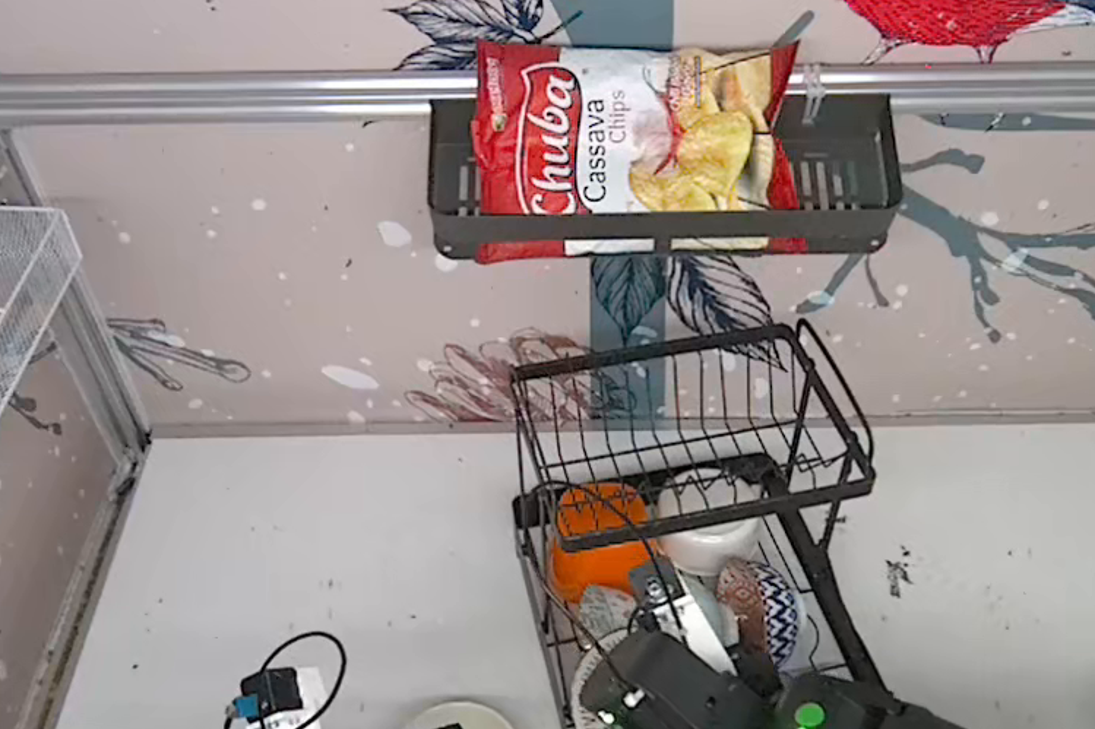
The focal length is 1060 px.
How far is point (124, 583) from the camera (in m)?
1.107
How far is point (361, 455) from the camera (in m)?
1.265
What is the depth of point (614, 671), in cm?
60.8
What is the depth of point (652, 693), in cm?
57.4
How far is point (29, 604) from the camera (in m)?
1.132
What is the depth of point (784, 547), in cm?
109.5
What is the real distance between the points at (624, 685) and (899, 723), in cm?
14.4
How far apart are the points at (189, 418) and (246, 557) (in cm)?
23.8
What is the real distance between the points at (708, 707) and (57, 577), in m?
0.848
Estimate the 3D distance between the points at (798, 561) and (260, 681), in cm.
57.5
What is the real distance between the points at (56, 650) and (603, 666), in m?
0.735
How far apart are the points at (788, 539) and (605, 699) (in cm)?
54.9
